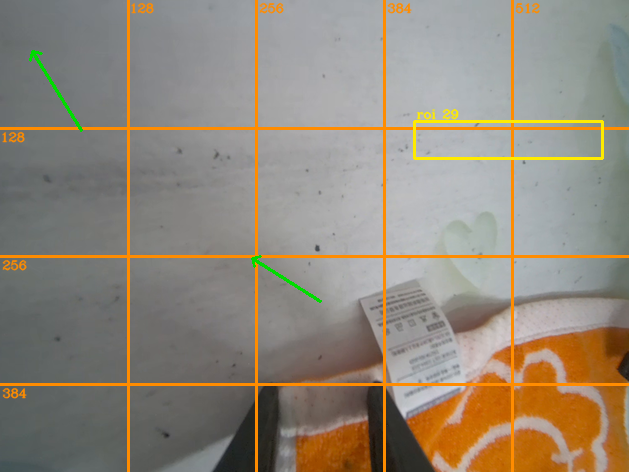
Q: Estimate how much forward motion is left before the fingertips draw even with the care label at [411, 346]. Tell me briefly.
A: 15 millimetres forward.
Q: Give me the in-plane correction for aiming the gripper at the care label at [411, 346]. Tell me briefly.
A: Move the gripper 33 millimetres right and 9 millimetres up.
